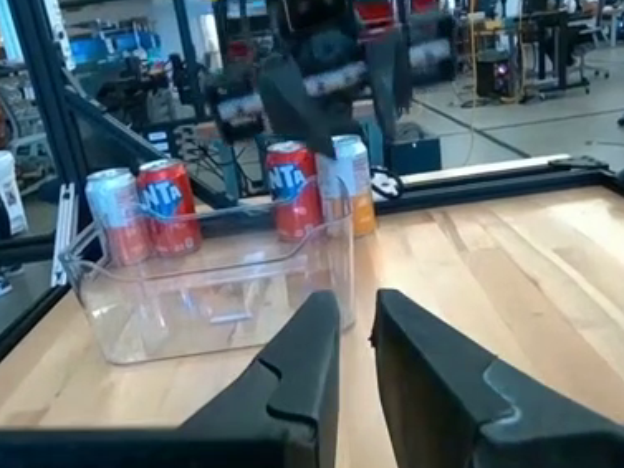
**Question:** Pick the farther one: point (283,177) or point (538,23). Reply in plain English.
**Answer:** Seen from the camera, of point (283,177) and point (538,23) the further one is point (538,23).

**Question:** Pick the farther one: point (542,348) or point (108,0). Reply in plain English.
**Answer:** Seen from the camera, of point (542,348) and point (108,0) the further one is point (108,0).

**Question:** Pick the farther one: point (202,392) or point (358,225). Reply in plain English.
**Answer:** Seen from the camera, of point (202,392) and point (358,225) the further one is point (358,225).

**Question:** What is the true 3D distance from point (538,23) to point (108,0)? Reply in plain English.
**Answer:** The segment joining point (538,23) and point (108,0) has a length of 337.9 centimeters.

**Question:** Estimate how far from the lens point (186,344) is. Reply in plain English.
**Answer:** The camera sees point (186,344) at a depth of 49.0 centimeters.

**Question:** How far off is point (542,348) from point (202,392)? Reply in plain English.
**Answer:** A string stretched from point (202,392) to point (542,348) would measure 26.9 centimeters.

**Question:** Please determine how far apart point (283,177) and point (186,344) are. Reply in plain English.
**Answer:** The direct distance between point (283,177) and point (186,344) works out to 28.1 centimeters.

